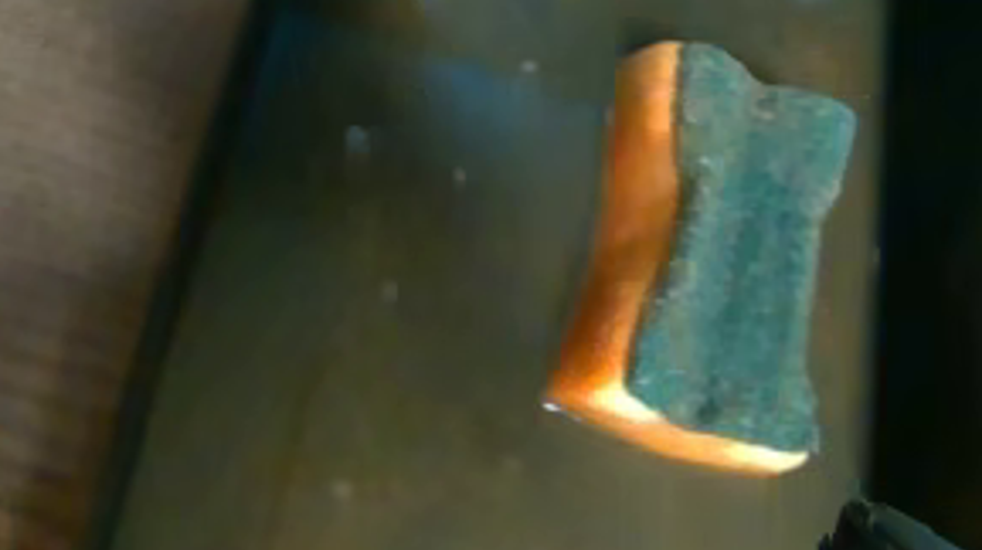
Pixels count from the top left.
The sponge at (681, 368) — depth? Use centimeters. 23.2 cm.
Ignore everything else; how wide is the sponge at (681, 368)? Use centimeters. 4.9 cm.
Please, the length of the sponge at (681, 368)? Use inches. 3.4 in.
